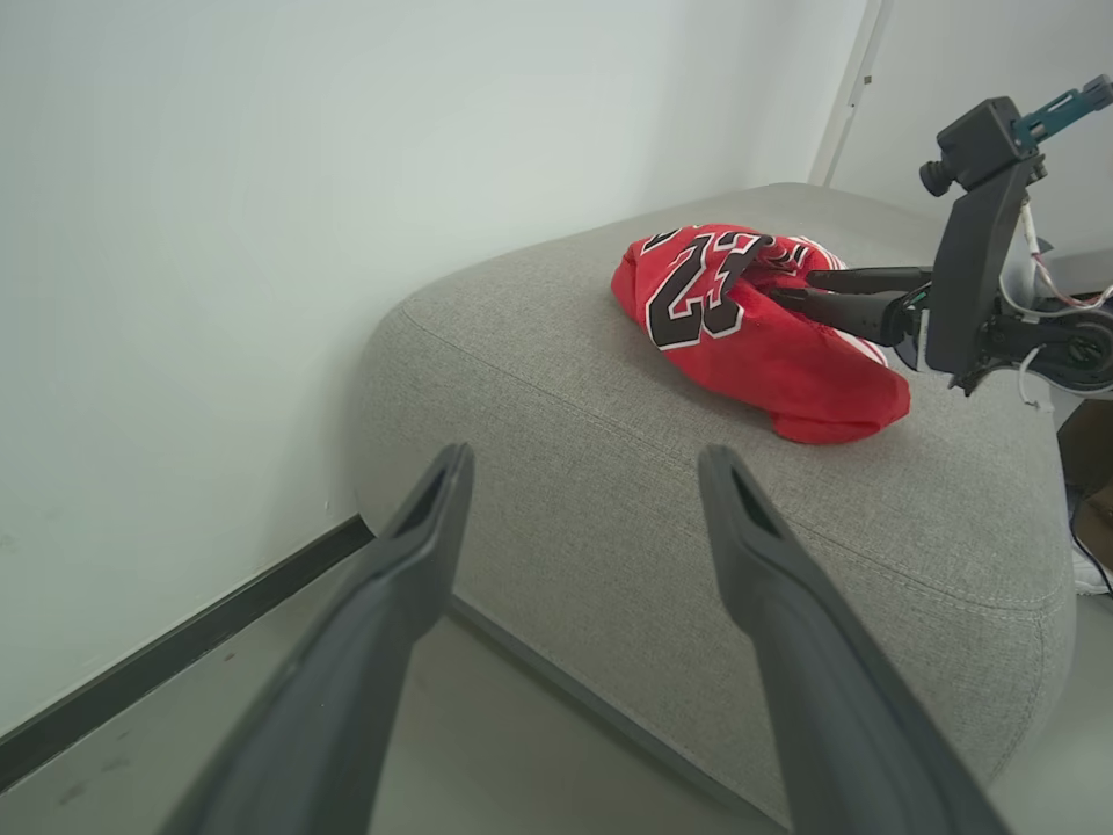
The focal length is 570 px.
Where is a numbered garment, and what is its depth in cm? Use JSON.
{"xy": [761, 355], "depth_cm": 34.2}
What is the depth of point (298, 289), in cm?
45.0
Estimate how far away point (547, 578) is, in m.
0.427
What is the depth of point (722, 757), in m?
0.406
